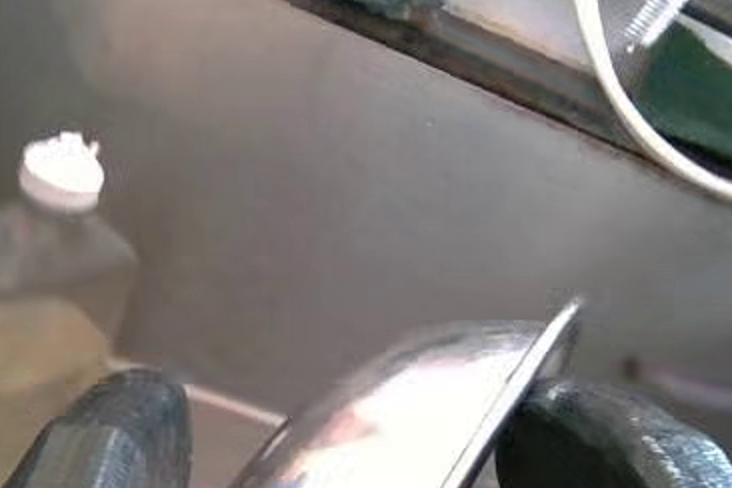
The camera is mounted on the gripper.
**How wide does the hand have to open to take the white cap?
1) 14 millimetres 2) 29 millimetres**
2)

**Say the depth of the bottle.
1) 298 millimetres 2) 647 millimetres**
1)

